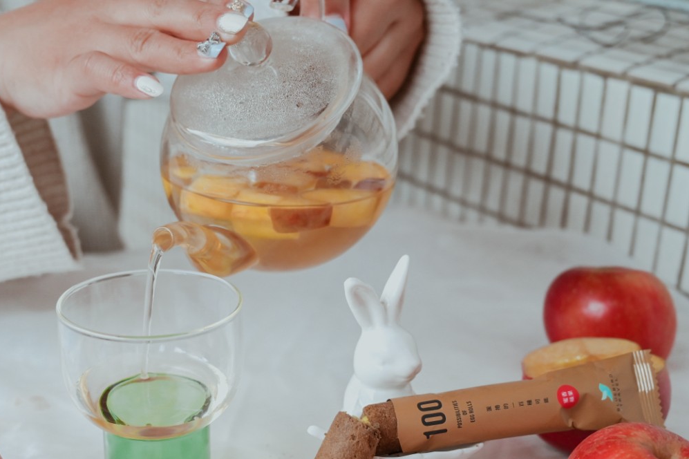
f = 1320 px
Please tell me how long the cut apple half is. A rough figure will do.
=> 7 cm
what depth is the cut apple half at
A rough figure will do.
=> 64 cm
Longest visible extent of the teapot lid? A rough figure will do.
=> 9 cm
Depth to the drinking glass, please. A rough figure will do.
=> 57 cm
